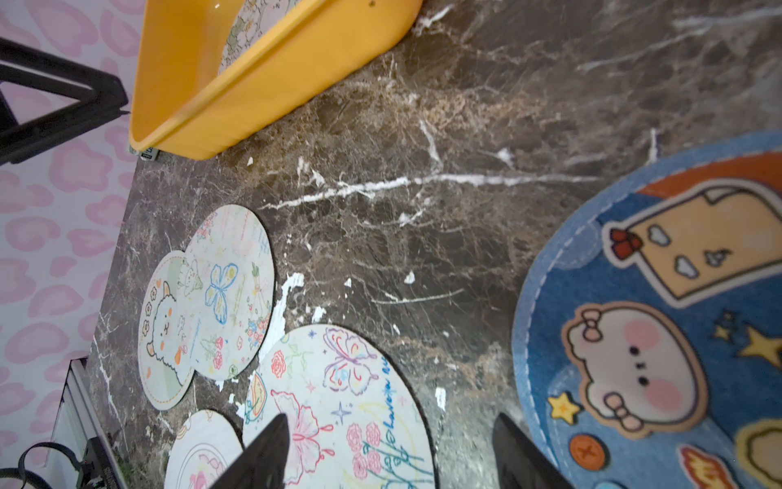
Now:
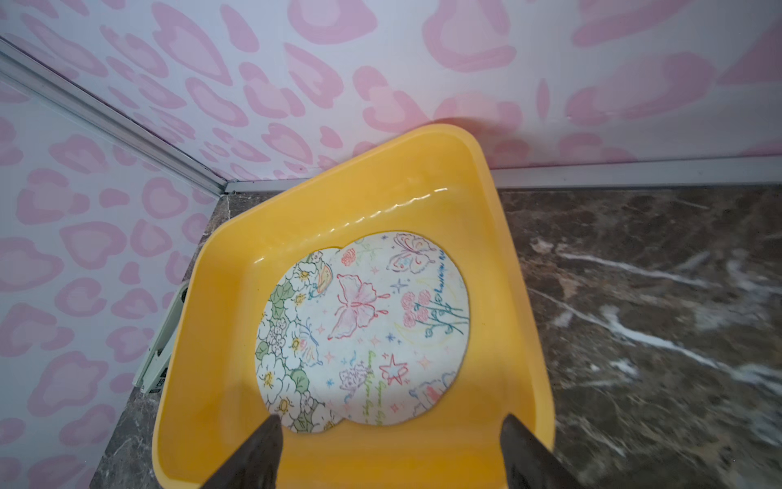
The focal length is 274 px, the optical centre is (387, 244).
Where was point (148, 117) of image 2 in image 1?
out of view
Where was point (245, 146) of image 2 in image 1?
out of view
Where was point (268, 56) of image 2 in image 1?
out of view
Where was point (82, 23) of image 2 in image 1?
out of view
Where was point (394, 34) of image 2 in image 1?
out of view
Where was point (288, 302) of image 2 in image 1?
[240, 34]
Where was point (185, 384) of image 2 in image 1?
[153, 99]
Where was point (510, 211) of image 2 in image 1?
out of view
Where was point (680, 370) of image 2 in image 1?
out of view
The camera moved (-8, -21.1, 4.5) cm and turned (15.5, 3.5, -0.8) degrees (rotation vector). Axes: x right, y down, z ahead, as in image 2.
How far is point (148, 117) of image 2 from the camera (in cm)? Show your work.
Same point in image 1: out of view, so can't triangulate
Depth by eye ≈ 42.0 cm
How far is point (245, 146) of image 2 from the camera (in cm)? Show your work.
Same point in image 1: out of view, so can't triangulate
Depth by eye ≈ 41.3 cm
